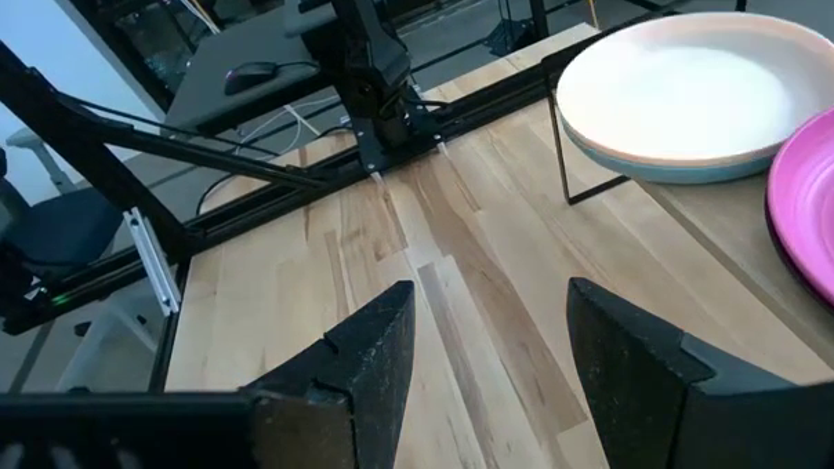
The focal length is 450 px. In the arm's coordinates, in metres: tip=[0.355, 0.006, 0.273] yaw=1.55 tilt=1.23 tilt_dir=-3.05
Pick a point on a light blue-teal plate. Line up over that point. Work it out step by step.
Light blue-teal plate: at (663, 174)
Where the gripper would land: below the image
Gap right in the image: about 0.096 m
Gap up in the image: about 0.169 m
Image right, in the arm's axes = (cos(yaw), sin(yaw)) = (cos(1.55), sin(1.55)) = (0.021, 1.000)
Image up, in the arm's axes = (-sin(yaw), cos(yaw)) = (-1.000, 0.021)
Move = gap right * image right + gap up * image up = 0.096 * (0.021, 1.000) + 0.169 * (-1.000, 0.021) = (-0.167, 0.100) m
Goal = tip + move = (0.355, 0.006) + (-0.167, 0.100) = (0.188, 0.106) m
Length of the move = sqrt((-0.167)^2 + 0.100^2) = 0.195 m
Lined up before moving (within 0.02 m)? 0.195 >= 0.02, so no
